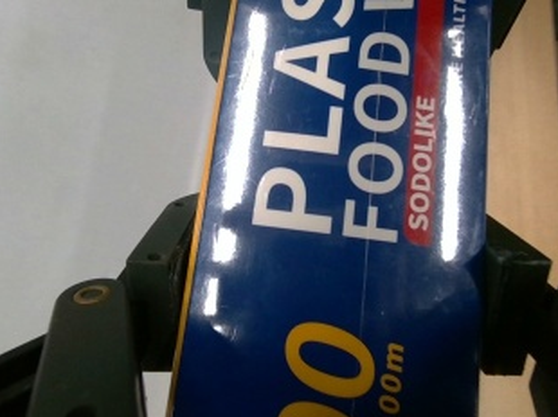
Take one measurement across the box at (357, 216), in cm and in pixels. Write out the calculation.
Real size ≈ 5.3 cm
Endpoints: (198, 211), (482, 220)
Size in pixels = √((482 − 198)² + (220 − 211)²) = 284 px
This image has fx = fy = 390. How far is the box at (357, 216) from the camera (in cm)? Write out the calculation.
Distance = focal length × real size / size in pixels = 390 × 5.3 / 284 = 7.3 cm
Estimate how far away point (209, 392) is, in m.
0.07
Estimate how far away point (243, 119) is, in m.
0.08
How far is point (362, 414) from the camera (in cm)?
6.8
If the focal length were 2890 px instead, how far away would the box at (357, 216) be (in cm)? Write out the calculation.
Distance = focal length × real size / size in pixels = 2890 × 5.3 / 284 = 53.9 cm
